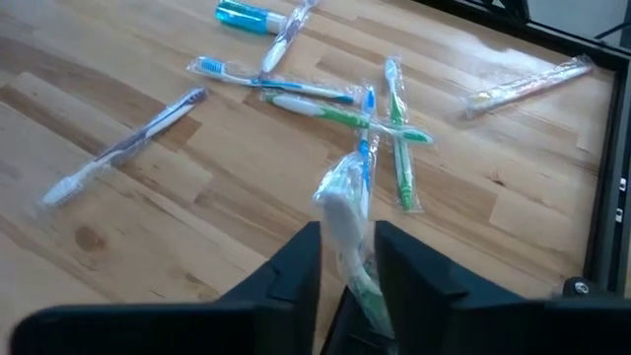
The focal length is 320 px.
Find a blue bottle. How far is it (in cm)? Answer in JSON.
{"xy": [252, 19], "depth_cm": 40.4}
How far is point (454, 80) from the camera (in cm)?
38.7
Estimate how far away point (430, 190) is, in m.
0.32
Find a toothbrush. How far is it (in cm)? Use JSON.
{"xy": [121, 151], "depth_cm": 32.3}
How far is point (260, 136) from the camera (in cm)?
34.2
